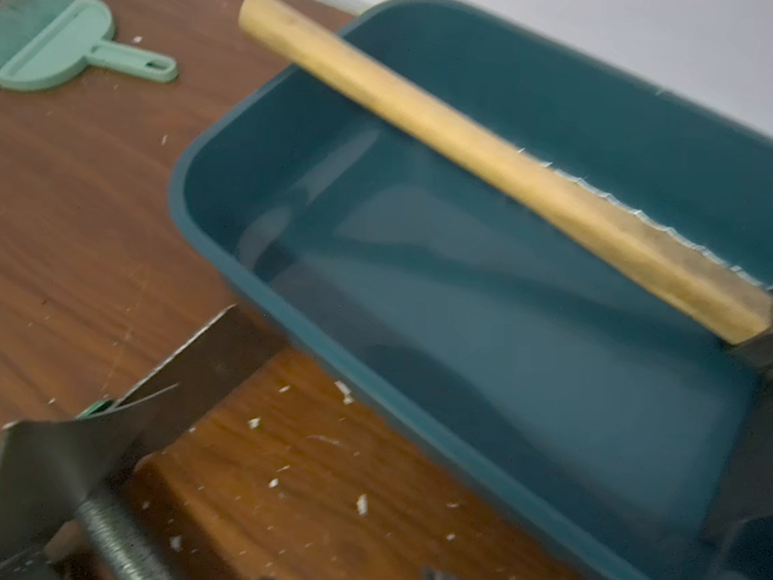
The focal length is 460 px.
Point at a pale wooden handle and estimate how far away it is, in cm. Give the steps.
Pixel: (668, 267)
Edge pixels: (243, 1), (766, 328)
Size in pixels = sqrt((766 - 243)**2 + (328 - 1)**2) = 617 px
Real size ~ 31.5 cm
Depth = focal length * real size / size in pixels = 460 * 31.5 / 617 = 23.5 cm
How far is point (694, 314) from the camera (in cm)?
23.7
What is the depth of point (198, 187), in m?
0.246
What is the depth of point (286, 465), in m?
0.242
